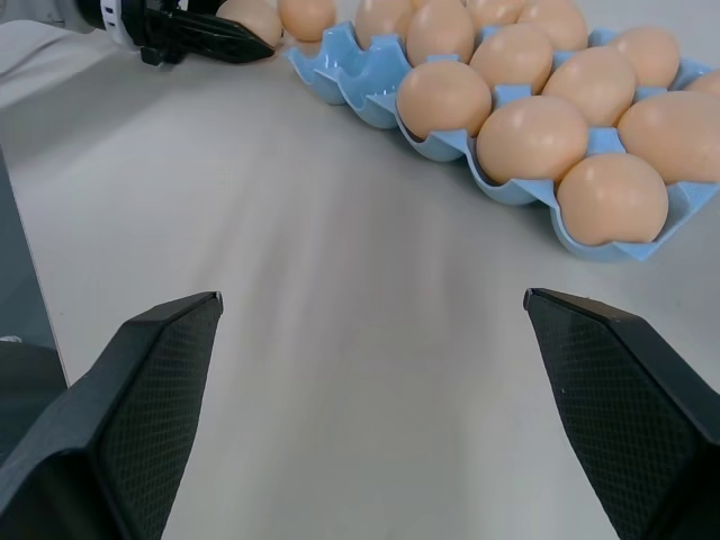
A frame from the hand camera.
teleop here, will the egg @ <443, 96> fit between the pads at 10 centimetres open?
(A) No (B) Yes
B
